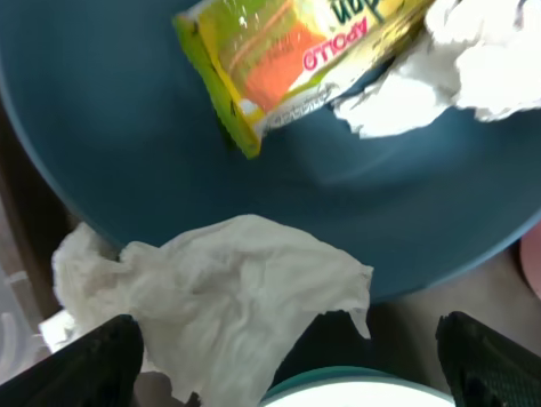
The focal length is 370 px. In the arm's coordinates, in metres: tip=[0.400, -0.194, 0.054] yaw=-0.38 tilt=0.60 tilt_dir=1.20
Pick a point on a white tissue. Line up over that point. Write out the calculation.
White tissue: pixel (224, 293)
Spot straight below the gripper: (283, 333)
Error right in the picture ≈ -0.015 m
Error up in the picture ≈ 0.010 m
Picture right, in the arm's axes = (cos(yaw), sin(yaw)) = (cos(-0.38), sin(-0.38)) = (0.929, -0.371)
Picture up, in the arm's axes = (-sin(yaw), cos(yaw)) = (0.371, 0.929)
Move = error right · picture right + error up · picture up = -0.015 · (0.929, -0.371) + 0.010 · (0.371, 0.929) = (-0.010, 0.015) m
New position = tip + move = (0.400, -0.194) + (-0.010, 0.015) = (0.390, -0.179) m
Length of the move = √((-0.010)² + 0.015²) = 0.018 m
Already lined up (within 0.02 m)? 0.018 < 0.02, so yes
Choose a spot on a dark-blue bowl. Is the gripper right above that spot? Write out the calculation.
Dark-blue bowl: pixel (419, 199)
Spot straight below the gripper: (283, 333)
Error right in the picture ≈ 0.049 m
Error up in the picture ≈ 0.040 m
Picture right, in the arm's axes = (cos(yaw), sin(yaw)) = (cos(-0.38), sin(-0.38)) = (0.929, -0.371)
Picture up, in the arm's axes = (-sin(yaw), cos(yaw)) = (0.371, 0.929)
Move = error right · picture right + error up · picture up = 0.049 · (0.929, -0.371) + 0.040 · (0.371, 0.929) = (0.060, 0.019) m
New position = tip + move = (0.400, -0.194) + (0.060, 0.019) = (0.460, -0.175) m
Length of the move = √(0.060² + 0.019²) = 0.063 m
Lined up (within 0.02 m)? 0.063 ≥ 0.02, so no
